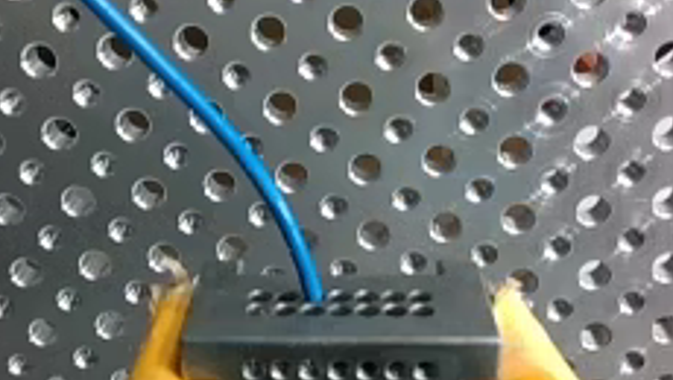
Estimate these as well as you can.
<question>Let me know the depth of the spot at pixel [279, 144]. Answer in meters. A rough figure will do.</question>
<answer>0.23 m</answer>
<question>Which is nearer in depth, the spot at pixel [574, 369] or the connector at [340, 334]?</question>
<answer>the connector at [340, 334]</answer>
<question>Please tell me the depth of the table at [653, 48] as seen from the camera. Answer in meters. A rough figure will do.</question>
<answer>0.22 m</answer>
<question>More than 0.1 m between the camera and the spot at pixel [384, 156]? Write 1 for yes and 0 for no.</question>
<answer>1</answer>
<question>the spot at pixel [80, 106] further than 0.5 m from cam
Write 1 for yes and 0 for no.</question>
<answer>0</answer>
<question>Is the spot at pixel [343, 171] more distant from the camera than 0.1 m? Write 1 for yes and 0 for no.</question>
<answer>1</answer>
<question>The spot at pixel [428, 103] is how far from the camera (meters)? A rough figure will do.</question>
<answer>0.23 m</answer>
